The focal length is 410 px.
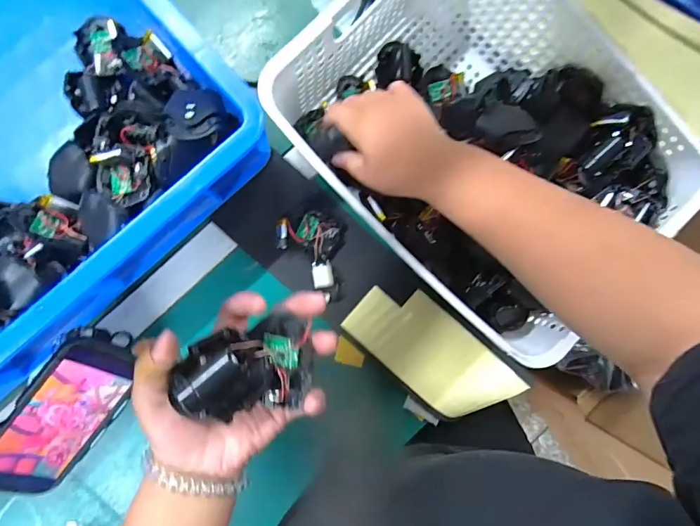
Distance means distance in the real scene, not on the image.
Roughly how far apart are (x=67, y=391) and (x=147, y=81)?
0.312m

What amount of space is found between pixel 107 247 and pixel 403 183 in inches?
10.06

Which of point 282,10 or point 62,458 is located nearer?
point 62,458

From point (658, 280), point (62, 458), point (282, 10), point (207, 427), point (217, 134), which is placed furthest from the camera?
point (282, 10)

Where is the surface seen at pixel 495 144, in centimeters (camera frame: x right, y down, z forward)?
(14.0, -11.4, 39.1)

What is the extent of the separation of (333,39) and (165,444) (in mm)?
349

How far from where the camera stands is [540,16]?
1.270 feet

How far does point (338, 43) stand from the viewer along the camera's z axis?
37.7cm

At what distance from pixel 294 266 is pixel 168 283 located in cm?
14.4

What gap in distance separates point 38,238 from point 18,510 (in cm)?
31.3

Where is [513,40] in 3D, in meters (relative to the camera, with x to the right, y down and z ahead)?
(0.172, -0.234, 0.428)

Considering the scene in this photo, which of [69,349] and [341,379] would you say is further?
[341,379]

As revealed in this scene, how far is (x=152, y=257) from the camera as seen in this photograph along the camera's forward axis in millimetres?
445

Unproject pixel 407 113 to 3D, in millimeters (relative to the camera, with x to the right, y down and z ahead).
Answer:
(49, -128, 348)

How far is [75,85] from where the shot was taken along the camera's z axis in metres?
0.413

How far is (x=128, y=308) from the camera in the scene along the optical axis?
449 mm

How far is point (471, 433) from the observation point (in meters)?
0.564

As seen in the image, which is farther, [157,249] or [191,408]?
[157,249]

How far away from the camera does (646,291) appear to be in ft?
0.754

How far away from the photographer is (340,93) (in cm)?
44.6

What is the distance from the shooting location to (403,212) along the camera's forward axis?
430mm

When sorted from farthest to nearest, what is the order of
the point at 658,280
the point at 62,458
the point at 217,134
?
the point at 62,458 → the point at 217,134 → the point at 658,280

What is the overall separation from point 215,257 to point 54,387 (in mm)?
194
